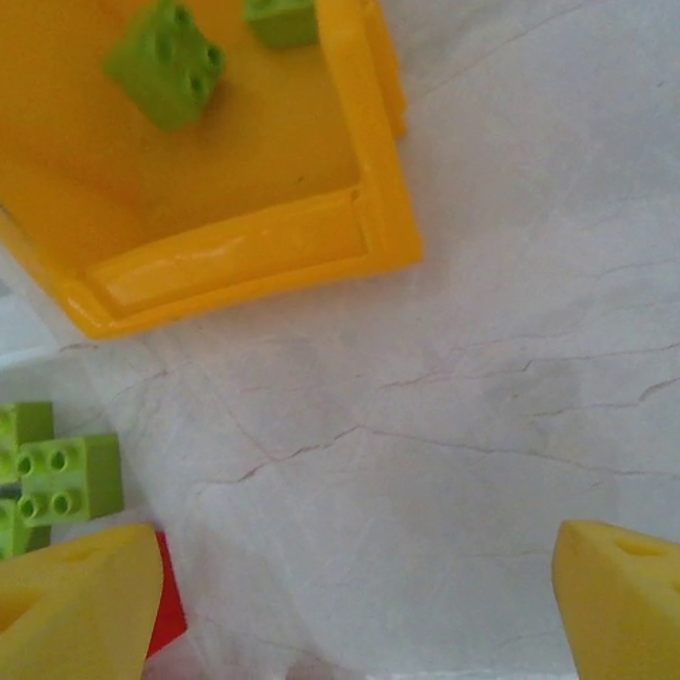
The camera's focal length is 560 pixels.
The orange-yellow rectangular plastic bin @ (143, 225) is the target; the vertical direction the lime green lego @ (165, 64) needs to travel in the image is down.
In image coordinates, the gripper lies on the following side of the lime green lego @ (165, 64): right.
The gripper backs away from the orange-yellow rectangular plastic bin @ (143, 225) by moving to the right.
